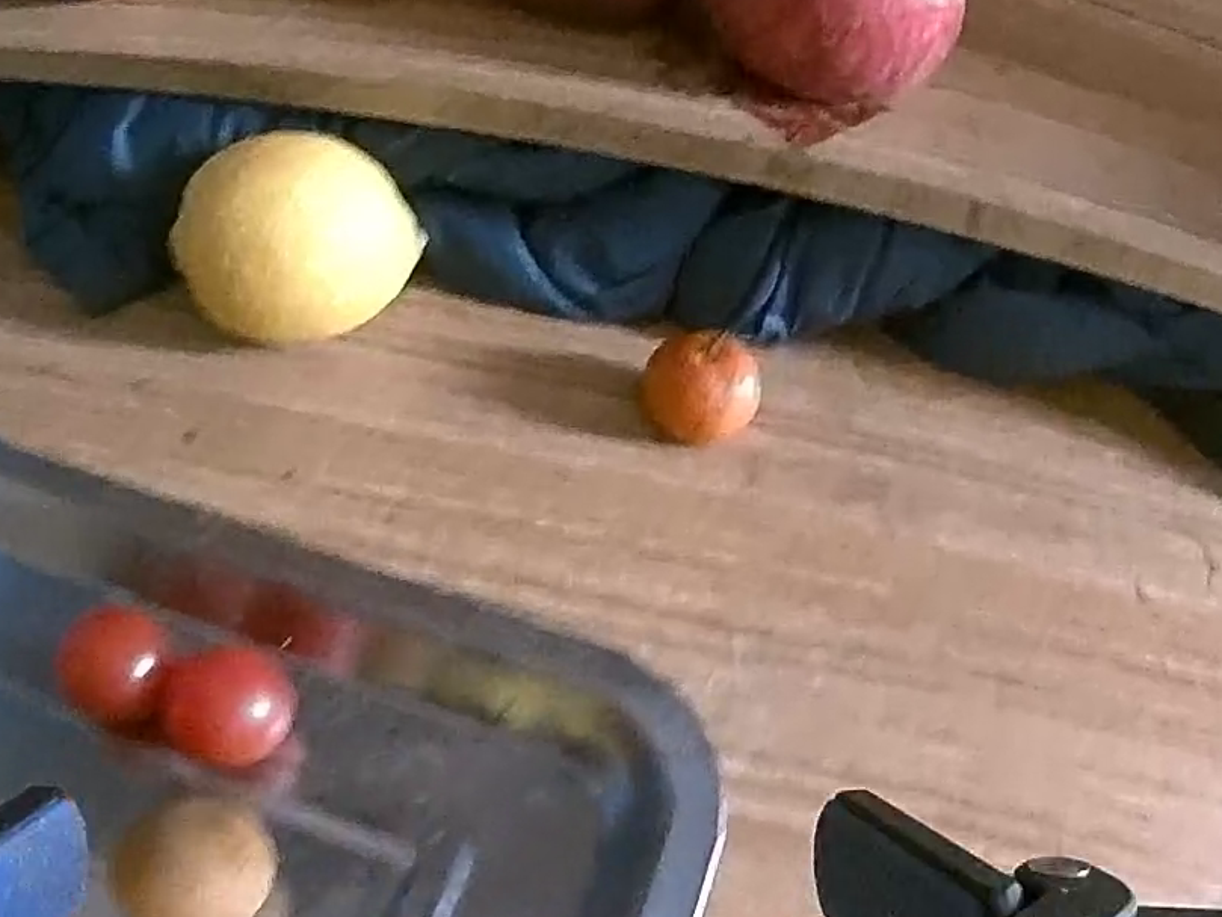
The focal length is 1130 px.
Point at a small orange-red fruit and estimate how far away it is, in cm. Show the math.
Position in the image: (701, 385)
Opposite edges: (638, 389), (762, 389)
Size in pixels = 762 - 638 = 124 px
Actual size ≈ 3.1 cm
Depth = focal length · actual size / size in pixels = 1130 · 3.1 / 124 = 28.2 cm
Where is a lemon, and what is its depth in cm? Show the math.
Position in the image: (293, 234)
Opposite edges: (191, 296), (393, 179)
Size in pixels = √((393 - 191)² + (296 - 179)²) = 233 px
Actual size ≈ 6.1 cm
Depth = focal length · actual size / size in pixels = 1130 · 6.1 / 233 = 29.6 cm
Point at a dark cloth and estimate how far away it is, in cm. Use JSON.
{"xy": [739, 259], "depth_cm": 29.6}
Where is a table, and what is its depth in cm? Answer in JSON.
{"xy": [964, 577], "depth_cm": 25.8}
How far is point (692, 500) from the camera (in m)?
0.274
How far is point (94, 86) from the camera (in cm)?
30.7
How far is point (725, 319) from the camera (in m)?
0.302
